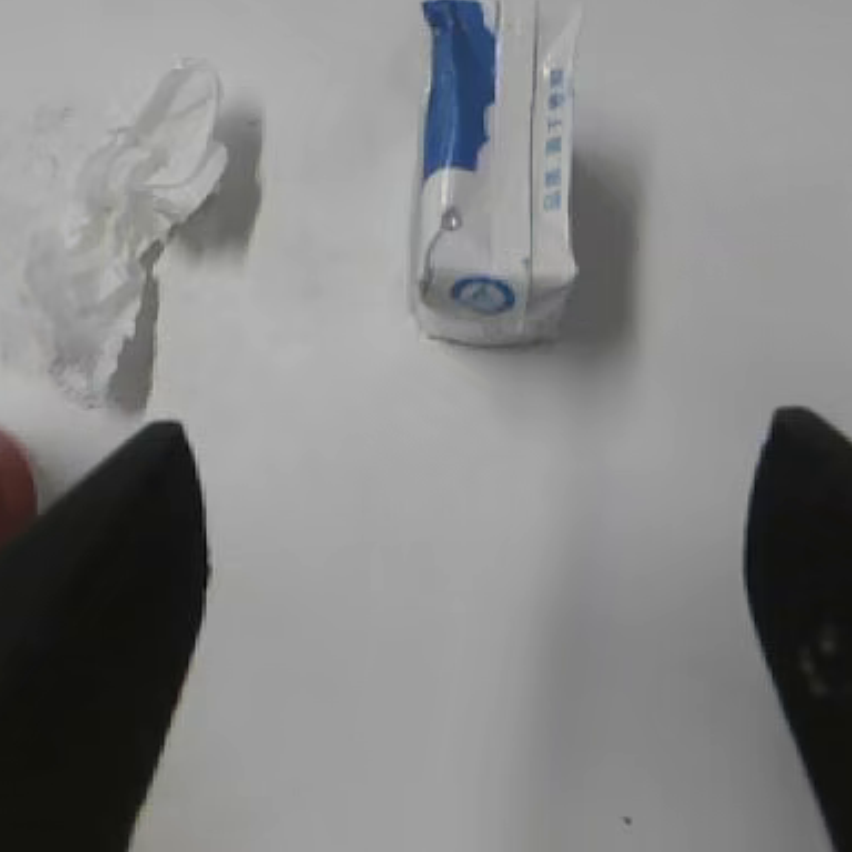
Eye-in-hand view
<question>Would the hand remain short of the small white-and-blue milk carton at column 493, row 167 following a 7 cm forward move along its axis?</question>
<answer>yes</answer>
